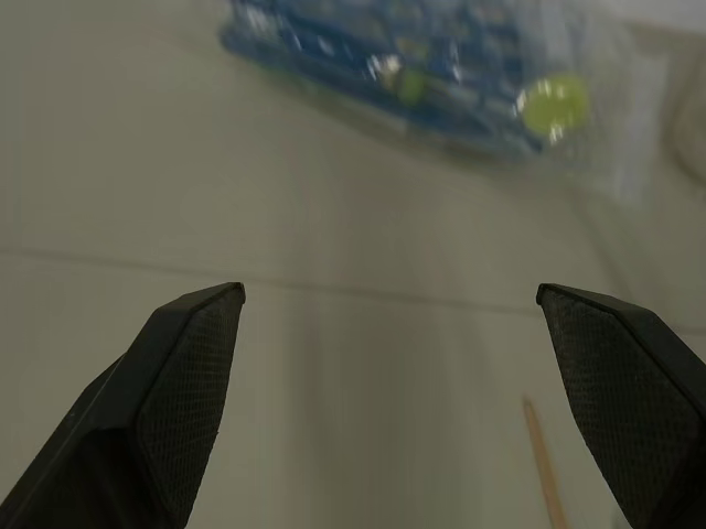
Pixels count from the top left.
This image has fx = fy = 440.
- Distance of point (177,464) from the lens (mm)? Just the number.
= 66
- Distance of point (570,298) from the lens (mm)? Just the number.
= 90
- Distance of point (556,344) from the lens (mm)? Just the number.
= 97
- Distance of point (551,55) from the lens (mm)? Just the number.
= 290
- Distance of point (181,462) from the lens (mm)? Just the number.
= 68
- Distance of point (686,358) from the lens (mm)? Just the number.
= 65
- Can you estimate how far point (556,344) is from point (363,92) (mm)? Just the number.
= 281
